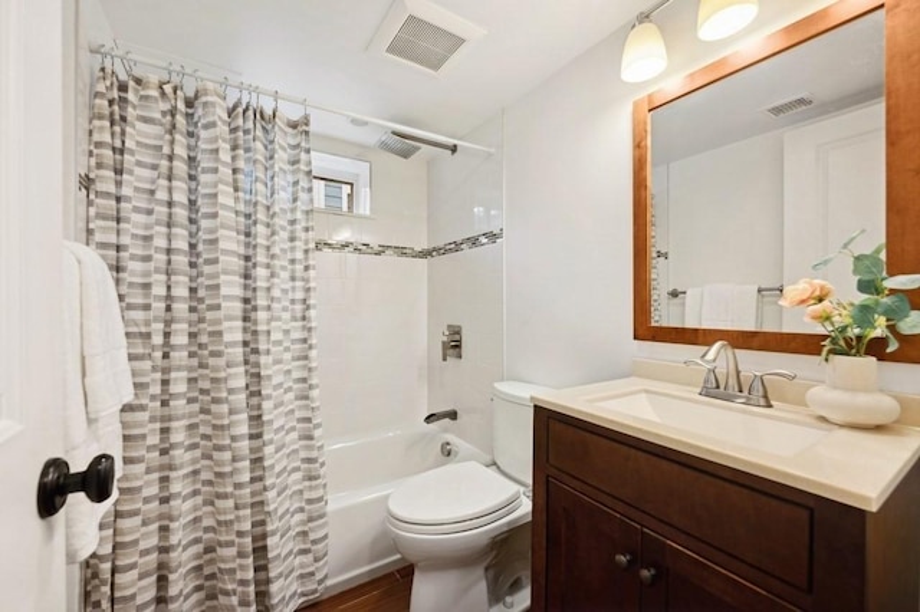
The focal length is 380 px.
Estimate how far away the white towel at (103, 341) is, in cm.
81.2
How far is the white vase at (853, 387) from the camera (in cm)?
78.3
